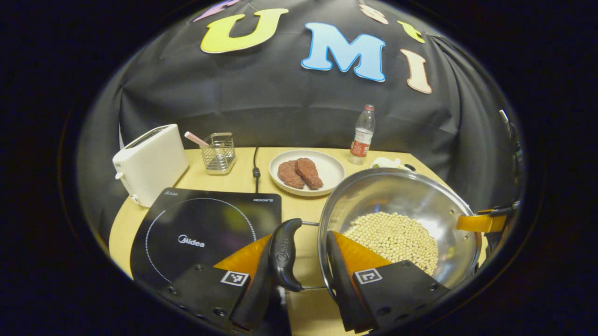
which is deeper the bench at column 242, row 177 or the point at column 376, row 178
the bench at column 242, row 177

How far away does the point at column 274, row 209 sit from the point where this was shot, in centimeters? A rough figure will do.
24 centimeters

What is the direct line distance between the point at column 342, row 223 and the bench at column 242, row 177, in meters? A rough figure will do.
0.31 meters

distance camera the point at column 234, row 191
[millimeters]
345 millimeters

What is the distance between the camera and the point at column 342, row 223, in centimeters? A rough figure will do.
20 centimeters

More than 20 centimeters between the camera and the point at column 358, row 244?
no

